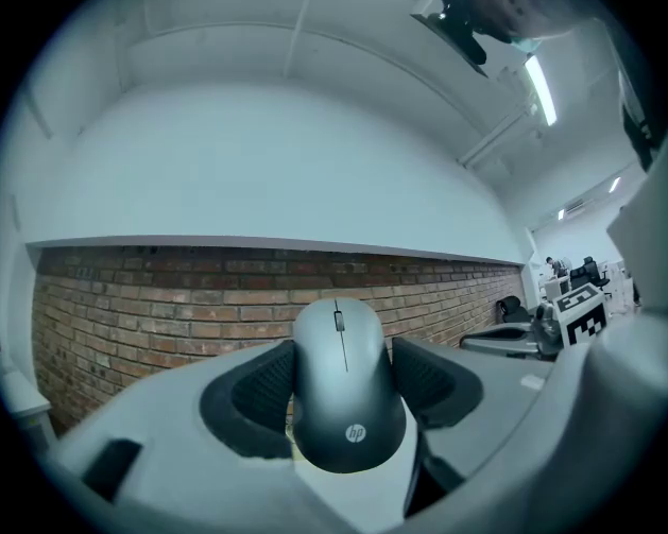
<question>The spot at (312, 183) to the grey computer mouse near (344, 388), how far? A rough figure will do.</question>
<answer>Around 67 cm</answer>
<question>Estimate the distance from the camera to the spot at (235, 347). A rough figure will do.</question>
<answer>Around 47 cm</answer>
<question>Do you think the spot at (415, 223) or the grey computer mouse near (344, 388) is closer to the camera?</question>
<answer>The grey computer mouse near (344, 388)</answer>
